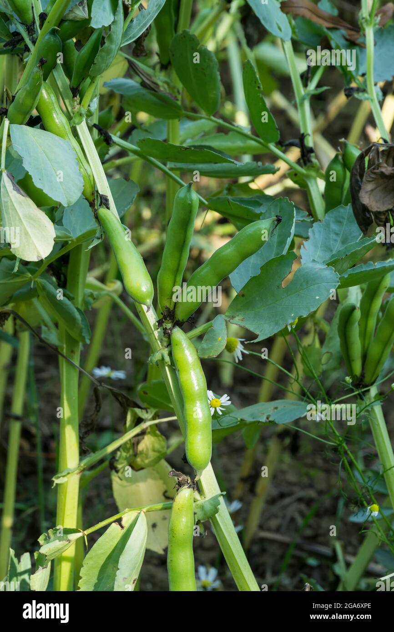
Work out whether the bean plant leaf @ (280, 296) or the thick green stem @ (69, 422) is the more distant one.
The thick green stem.
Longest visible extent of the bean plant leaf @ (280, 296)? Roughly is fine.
7 cm.
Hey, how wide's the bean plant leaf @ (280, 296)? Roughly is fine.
4 cm.
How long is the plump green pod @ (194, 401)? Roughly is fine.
9 cm.
